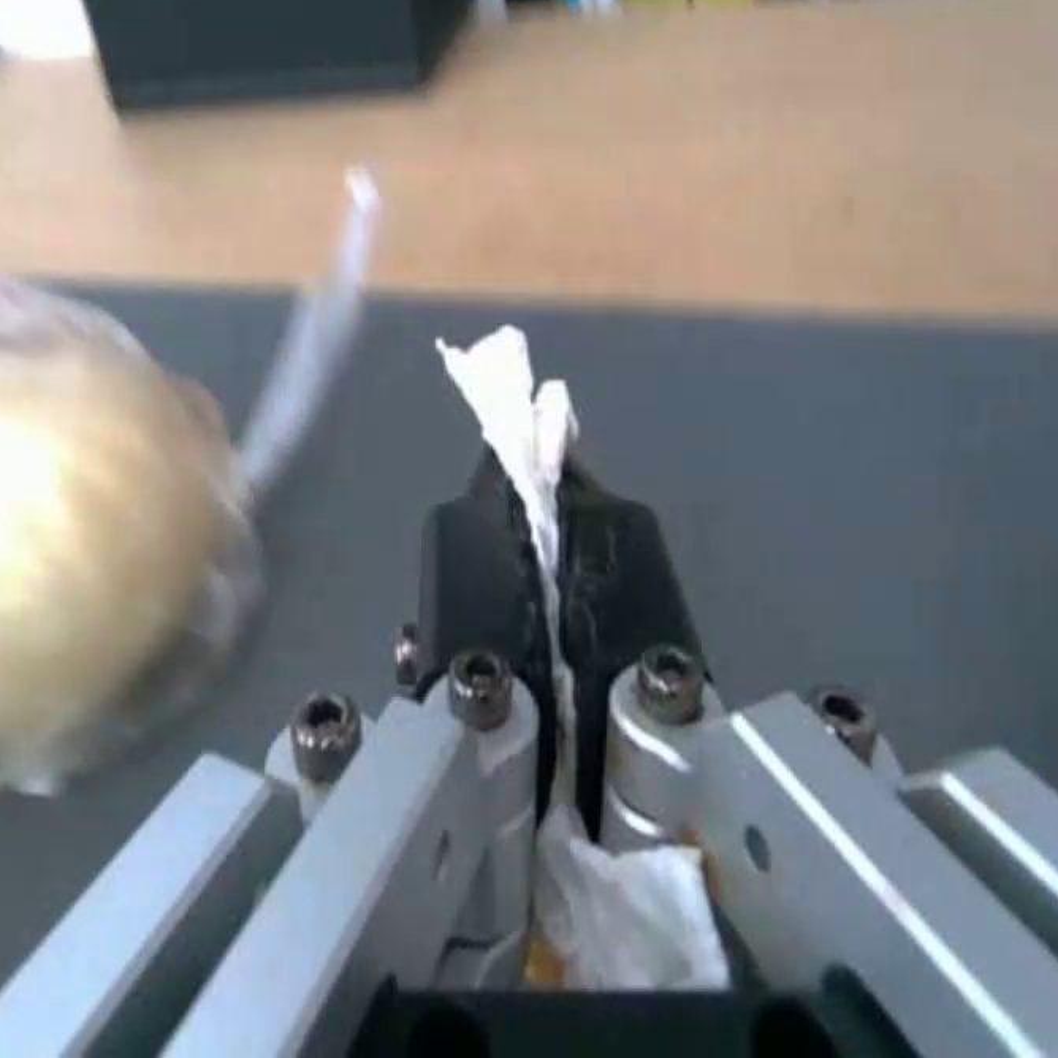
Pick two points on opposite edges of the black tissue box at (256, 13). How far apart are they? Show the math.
Physical size ≈ 21.0 cm
Edge pixels: (87, 13), (466, 13)
Apparent size = 466 − 87 = 379 px
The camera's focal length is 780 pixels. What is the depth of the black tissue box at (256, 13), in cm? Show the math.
Depth = focal length × physical size ÷ apparent size = 780 × 21.0 ÷ 379 = 43.2 cm
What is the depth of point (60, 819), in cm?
17.2
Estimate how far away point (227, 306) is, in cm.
29.8
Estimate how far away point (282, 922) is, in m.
0.06
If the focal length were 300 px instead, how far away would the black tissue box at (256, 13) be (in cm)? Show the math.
Depth = focal length × physical size ÷ apparent size = 300 × 21.0 ÷ 379 = 16.6 cm
